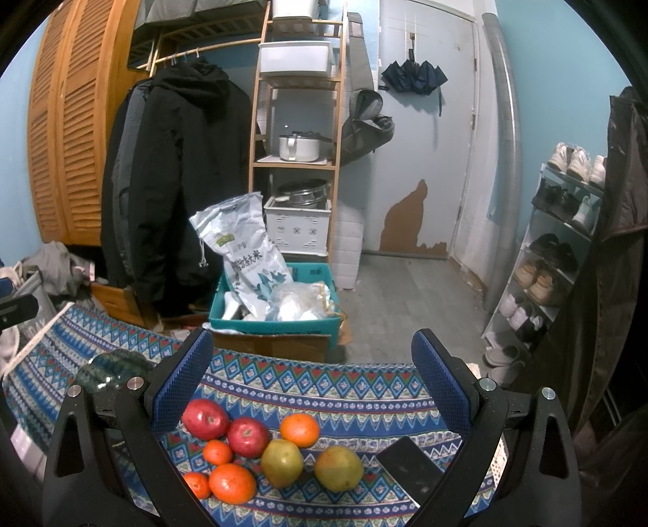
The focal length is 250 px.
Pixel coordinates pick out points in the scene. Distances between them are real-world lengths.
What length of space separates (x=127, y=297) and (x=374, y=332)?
43.44 inches

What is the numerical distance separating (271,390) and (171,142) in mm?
680

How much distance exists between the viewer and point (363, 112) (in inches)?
29.14

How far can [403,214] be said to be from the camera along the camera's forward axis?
1.624 metres

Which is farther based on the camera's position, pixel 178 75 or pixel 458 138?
pixel 458 138

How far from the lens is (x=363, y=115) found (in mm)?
740

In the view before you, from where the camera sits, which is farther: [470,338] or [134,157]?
[470,338]

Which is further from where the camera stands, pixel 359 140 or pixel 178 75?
pixel 359 140

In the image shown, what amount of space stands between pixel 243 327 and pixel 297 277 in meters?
0.287

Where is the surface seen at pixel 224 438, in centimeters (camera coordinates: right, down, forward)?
(-13.6, 27.1, 29.8)

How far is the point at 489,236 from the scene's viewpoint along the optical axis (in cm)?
134.2

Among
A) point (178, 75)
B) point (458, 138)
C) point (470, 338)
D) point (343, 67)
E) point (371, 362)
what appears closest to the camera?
point (178, 75)

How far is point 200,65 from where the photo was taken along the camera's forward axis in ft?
1.988

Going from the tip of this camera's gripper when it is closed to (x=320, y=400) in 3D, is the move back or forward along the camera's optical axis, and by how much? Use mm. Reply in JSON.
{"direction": "forward", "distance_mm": 279}

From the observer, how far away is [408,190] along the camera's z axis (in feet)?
5.047

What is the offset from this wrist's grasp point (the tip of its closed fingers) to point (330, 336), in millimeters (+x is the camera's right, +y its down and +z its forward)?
(45, 161, 516)

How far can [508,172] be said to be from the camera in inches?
39.15

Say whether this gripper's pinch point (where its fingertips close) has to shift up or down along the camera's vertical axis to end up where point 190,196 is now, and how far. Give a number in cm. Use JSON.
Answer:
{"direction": "up", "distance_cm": 22.3}

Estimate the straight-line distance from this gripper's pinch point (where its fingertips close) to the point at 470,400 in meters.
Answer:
0.086

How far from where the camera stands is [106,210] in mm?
598

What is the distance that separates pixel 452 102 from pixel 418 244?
106.2 centimetres

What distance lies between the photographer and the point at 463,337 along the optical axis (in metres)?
1.041

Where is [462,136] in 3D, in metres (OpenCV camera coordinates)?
(1.015, -0.858, 1.318)

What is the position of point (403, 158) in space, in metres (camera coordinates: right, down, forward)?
(0.580, -0.666, 1.438)

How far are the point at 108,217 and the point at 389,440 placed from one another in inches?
37.68

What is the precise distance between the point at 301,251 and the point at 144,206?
533mm

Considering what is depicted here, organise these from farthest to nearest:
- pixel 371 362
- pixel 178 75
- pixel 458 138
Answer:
pixel 458 138 → pixel 371 362 → pixel 178 75
